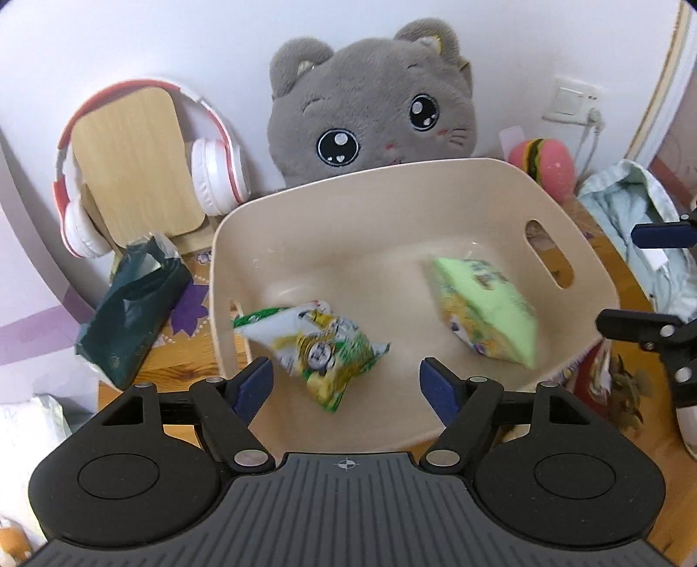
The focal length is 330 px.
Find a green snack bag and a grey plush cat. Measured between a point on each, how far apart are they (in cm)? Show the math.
Green snack bag: at (318, 345), depth ≈ 24.1 cm
Grey plush cat: at (373, 103), depth ≈ 29.2 cm
Offset in the image plane ≈ 24.0 cm
Depth offset = 29.2 - 24.1 = 5.1 cm
Straight-line distance = √(offset in the image plane² + depth offset²) = √(24.0² + 5.1²) = 24.5 cm
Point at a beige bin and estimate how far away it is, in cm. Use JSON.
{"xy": [354, 240], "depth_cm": 33.0}
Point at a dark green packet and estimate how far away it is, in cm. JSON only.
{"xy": [151, 276], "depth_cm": 29.0}
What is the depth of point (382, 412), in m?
0.274
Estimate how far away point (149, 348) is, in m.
0.306
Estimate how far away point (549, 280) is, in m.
0.297
